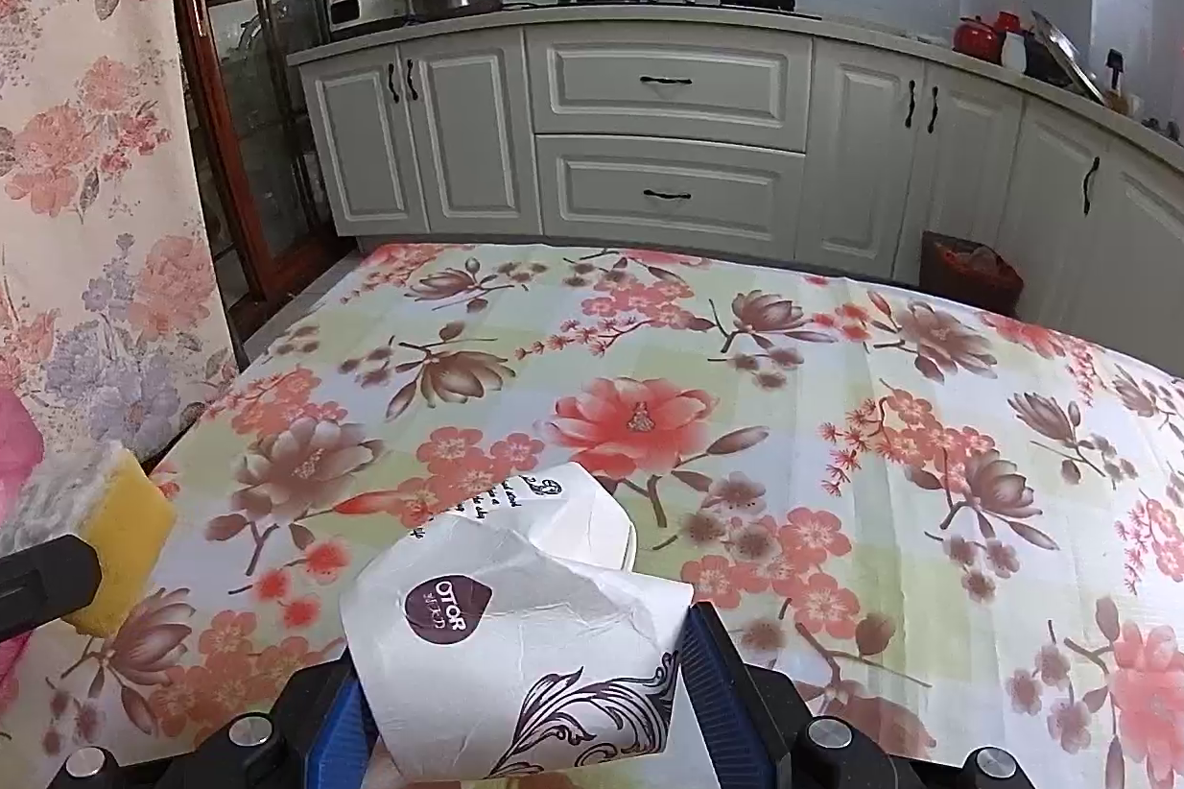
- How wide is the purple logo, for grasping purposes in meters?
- 0.013 meters
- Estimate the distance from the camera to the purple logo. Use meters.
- 0.100 meters
